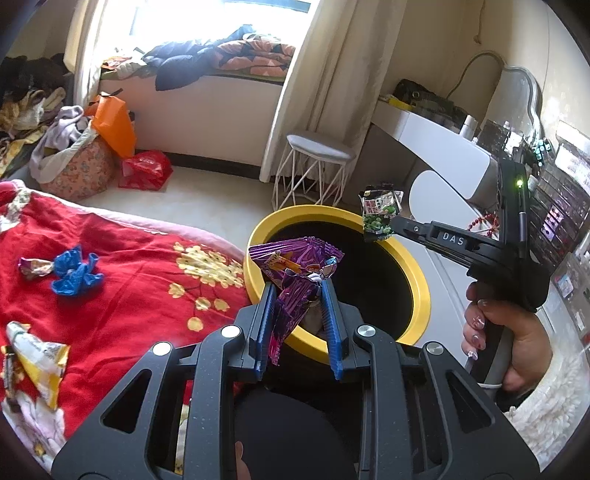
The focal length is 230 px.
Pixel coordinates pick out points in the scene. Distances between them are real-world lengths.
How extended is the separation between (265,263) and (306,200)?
1.294 m

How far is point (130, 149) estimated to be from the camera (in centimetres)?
108.8

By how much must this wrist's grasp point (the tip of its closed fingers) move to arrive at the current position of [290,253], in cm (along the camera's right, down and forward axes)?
(-0.2, -2.4, 0.1)

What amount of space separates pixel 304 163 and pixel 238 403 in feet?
3.631

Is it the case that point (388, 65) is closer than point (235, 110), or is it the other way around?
point (388, 65)

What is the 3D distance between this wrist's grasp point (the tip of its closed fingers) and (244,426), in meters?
0.145

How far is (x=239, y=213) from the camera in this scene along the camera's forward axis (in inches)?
46.62

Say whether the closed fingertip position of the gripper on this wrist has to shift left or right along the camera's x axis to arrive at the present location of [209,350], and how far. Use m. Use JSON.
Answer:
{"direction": "left", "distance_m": 0.029}

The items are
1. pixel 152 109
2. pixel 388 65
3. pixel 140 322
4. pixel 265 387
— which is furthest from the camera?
pixel 152 109

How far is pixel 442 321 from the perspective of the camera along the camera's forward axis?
46.0cm

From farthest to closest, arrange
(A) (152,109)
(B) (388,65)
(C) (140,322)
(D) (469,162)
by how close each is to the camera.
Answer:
(A) (152,109)
(B) (388,65)
(D) (469,162)
(C) (140,322)

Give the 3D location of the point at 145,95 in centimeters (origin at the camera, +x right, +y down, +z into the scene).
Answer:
(-96.7, -90.5, 101.9)

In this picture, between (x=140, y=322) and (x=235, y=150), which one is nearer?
(x=140, y=322)

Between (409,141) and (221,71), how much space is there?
106.7cm

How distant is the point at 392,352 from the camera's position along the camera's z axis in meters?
0.065

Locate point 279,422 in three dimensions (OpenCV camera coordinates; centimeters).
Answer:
(-1.4, 17.2, 15.6)

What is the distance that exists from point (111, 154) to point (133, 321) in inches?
54.05

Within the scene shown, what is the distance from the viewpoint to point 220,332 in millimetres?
76

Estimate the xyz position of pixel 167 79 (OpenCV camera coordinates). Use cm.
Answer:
(-76.0, -92.6, 95.6)

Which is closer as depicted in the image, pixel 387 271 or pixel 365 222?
pixel 365 222

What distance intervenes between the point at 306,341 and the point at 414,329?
0.147 meters

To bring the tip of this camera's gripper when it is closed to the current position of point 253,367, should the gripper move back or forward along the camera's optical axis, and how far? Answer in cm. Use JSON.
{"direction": "back", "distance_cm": 6.5}

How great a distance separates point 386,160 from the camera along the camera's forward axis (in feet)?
4.198

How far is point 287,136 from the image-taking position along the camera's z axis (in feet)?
3.323

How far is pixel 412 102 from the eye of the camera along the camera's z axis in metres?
0.947

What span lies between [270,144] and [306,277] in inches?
42.38

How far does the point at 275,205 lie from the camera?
122.4 centimetres
